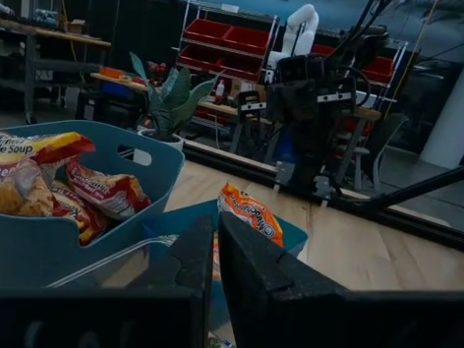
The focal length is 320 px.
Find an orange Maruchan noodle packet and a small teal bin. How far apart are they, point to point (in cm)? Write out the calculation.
Orange Maruchan noodle packet: at (235, 202), depth ≈ 40.1 cm
Small teal bin: at (22, 251), depth ≈ 23.6 cm
Offset in the image plane ≈ 18.3 cm
Depth offset = 40.1 − 23.6 = 16.5 cm
Distance = √(offset in the image plane² + depth offset²) = √(18.3² + 16.5²) = 24.6 cm
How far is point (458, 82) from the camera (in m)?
3.87
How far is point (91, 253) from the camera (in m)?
0.28
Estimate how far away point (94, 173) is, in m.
0.43
